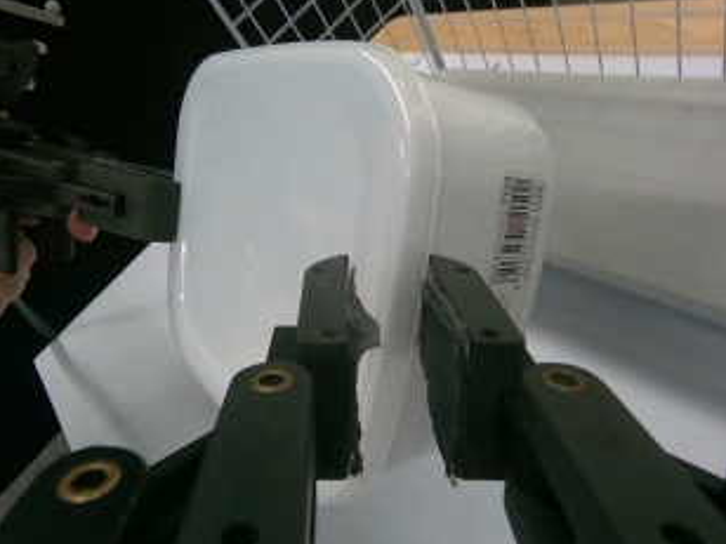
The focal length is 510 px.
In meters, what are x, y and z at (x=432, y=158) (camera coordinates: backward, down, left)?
(-0.098, -0.021, -0.013)

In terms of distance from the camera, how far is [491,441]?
0.258 feet

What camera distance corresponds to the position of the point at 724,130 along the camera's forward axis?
0.29 meters

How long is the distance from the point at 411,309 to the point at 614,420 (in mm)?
45

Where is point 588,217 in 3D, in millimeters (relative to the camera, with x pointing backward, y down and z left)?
(-302, -32, -131)

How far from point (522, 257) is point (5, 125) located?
0.23 metres

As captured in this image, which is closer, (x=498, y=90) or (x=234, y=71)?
(x=234, y=71)

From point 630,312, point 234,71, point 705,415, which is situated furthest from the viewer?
point 630,312

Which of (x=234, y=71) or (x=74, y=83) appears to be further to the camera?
(x=74, y=83)

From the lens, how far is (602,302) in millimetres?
283

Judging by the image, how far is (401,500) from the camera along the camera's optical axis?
26.8cm

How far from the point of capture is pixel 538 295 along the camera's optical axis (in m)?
0.30

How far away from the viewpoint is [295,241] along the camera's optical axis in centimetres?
14.9

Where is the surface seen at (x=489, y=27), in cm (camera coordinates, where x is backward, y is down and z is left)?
(-46.8, -22.3, -11.4)

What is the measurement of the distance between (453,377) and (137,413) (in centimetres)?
38.3

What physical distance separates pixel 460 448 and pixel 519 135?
100mm

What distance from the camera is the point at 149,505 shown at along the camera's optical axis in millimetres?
54

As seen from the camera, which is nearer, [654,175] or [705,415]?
[705,415]

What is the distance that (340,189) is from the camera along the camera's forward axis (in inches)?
4.76

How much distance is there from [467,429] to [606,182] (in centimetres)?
27.8

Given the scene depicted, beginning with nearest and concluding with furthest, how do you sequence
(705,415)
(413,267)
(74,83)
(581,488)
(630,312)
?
(581,488) → (413,267) → (705,415) → (630,312) → (74,83)

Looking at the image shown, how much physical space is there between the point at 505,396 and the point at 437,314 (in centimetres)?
1.9

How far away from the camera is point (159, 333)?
1.471 feet
